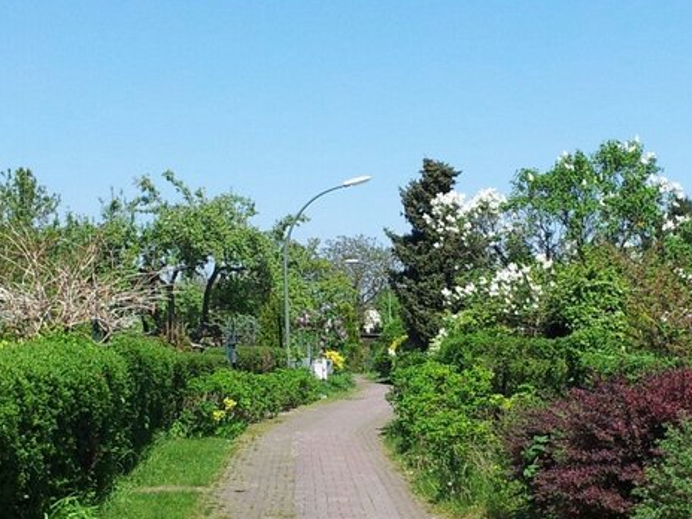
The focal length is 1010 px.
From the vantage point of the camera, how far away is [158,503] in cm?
1202

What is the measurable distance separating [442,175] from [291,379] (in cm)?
1939

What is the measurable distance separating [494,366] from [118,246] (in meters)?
27.6

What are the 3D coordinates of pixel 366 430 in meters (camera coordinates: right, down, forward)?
(0.45, 3.86, 22.69)

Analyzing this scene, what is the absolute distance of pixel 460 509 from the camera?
38.4ft

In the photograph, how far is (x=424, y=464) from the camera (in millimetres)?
15104

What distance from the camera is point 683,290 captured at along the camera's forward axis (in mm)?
21613

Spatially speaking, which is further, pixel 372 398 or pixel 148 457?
pixel 372 398

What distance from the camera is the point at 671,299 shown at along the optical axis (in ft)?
67.5

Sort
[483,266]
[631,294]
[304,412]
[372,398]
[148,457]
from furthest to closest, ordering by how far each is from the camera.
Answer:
[483,266]
[372,398]
[304,412]
[631,294]
[148,457]

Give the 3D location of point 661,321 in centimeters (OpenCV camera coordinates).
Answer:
(620, 122, 1965)

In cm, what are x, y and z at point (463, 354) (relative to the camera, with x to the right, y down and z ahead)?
(247, 199, 2114)

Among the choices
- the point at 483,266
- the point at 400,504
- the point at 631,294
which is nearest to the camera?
the point at 400,504

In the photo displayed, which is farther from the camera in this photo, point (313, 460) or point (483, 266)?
point (483, 266)

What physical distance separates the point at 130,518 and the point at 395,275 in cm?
3706

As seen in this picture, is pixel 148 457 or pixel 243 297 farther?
pixel 243 297

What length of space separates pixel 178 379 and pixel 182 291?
25463mm

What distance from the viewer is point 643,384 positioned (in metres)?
9.15

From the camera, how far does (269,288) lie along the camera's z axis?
47386mm

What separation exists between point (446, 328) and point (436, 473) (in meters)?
19.5

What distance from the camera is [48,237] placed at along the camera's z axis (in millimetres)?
25984

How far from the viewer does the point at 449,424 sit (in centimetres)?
1373

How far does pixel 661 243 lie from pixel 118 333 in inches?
838
